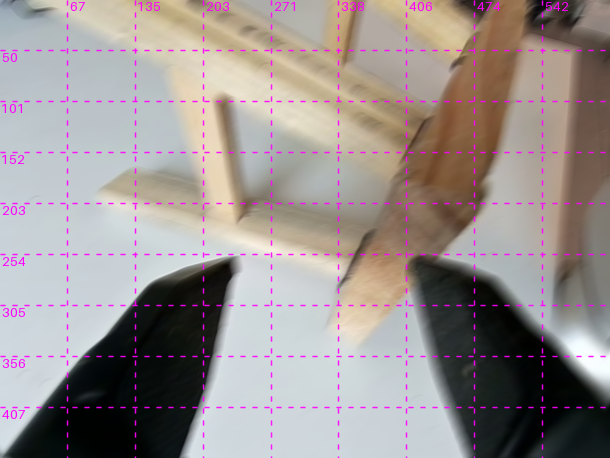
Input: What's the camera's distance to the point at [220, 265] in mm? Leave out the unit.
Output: 94
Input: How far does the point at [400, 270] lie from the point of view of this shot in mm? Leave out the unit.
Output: 123
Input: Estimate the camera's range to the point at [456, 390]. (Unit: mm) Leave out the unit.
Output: 72
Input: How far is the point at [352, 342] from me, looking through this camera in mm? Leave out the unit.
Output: 189
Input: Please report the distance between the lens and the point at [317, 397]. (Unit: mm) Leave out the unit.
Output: 169
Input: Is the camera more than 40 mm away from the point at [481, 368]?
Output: Yep.
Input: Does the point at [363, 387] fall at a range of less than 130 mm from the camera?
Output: Nope.
